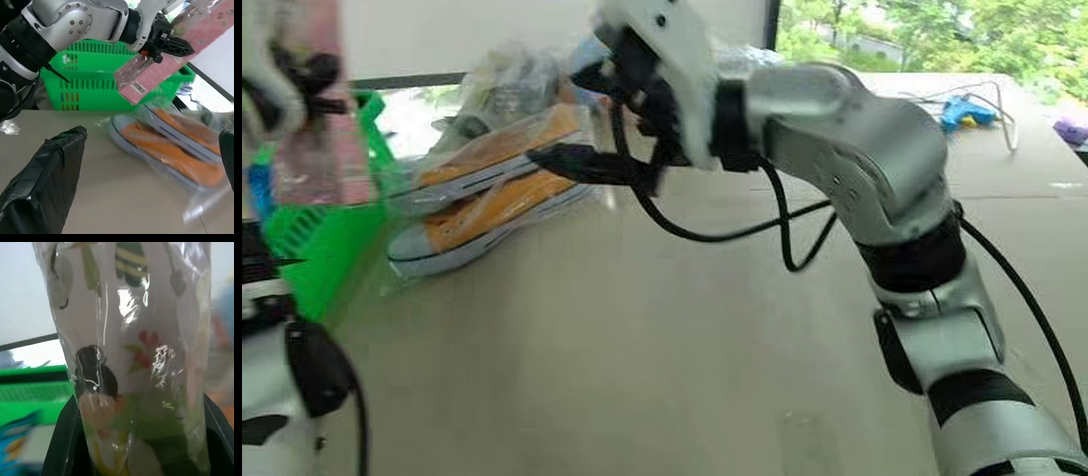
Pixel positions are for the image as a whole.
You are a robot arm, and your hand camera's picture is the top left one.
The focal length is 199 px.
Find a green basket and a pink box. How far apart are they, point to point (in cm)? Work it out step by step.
Green basket: at (99, 81), depth ≈ 46.4 cm
Pink box: at (209, 27), depth ≈ 29.4 cm
Difference in the image plane ≈ 19.9 cm
Depth difference = 46.4 - 29.4 = 17.0 cm
Distance = √(difference in the image plane² + depth difference²) = √(19.9² + 17.0²) = 26.2 cm
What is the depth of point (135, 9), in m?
0.283
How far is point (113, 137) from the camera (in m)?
0.427
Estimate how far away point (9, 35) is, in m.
0.221
